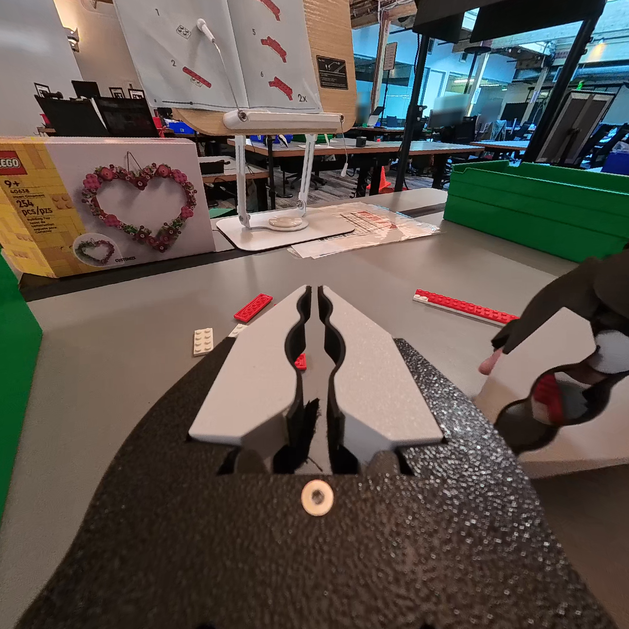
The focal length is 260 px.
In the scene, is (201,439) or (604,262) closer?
(201,439)

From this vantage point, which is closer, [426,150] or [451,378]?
[451,378]

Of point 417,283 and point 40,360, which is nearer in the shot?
point 40,360

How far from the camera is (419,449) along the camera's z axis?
0.062 metres

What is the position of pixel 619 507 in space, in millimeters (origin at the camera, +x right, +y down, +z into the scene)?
(174, 110, 150)

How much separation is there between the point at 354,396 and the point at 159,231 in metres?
0.373

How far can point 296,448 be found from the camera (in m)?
0.169

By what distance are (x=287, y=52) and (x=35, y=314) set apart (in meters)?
0.444

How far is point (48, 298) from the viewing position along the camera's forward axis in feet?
0.951

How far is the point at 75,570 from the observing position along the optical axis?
0.144ft

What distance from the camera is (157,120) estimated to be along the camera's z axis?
9.989ft

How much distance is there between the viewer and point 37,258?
30.8 centimetres

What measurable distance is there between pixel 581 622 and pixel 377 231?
50.0cm

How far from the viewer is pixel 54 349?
23.1 cm

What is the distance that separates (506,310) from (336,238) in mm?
275

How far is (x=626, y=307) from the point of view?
0.135m

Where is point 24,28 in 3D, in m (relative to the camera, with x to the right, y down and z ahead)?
(-5.347, -5.275, 4.859)

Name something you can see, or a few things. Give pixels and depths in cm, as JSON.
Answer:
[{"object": "grey table", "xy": [102, 340], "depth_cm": 24.1}, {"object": "red plate", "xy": [253, 307], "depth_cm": 28.3}, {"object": "red-and-white lego assembly", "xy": [546, 398], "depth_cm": 20.2}, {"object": "white plate", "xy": [203, 341], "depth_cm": 24.0}, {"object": "white stand", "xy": [282, 121], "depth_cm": 36.6}]
